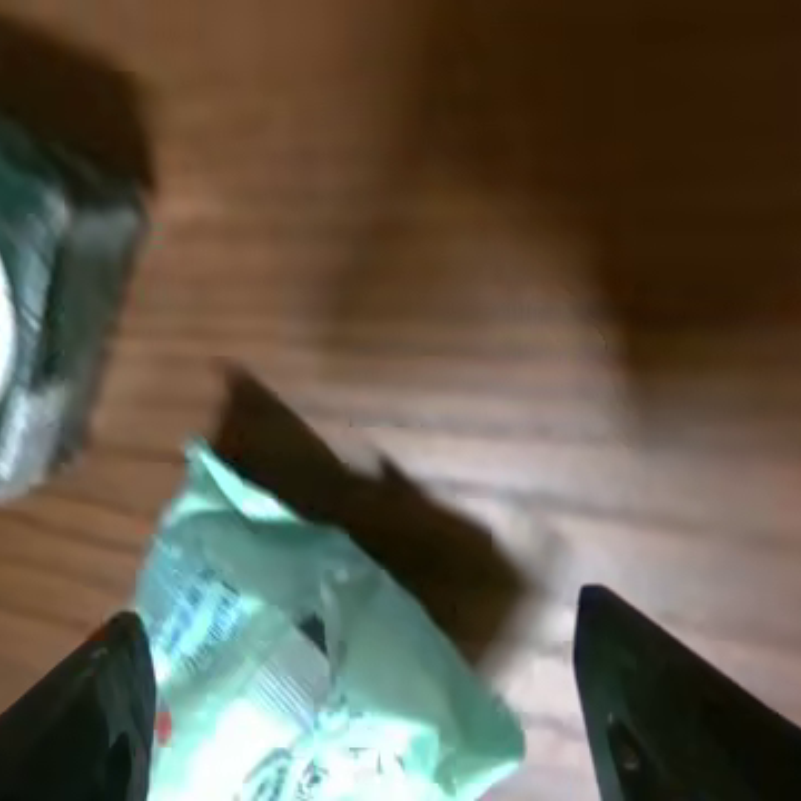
Prompt: How much does the wrist need to advance for the fingertips to be even with the pale green packet near x=328, y=704?
Response: Still 0.9 cm.

Prompt: Gripper needs to face the pale green packet near x=328, y=704. What's the shift across and up/down?
Response: Needs 0.2 cm to the left and 1.8 cm down to point at the pale green packet near x=328, y=704.

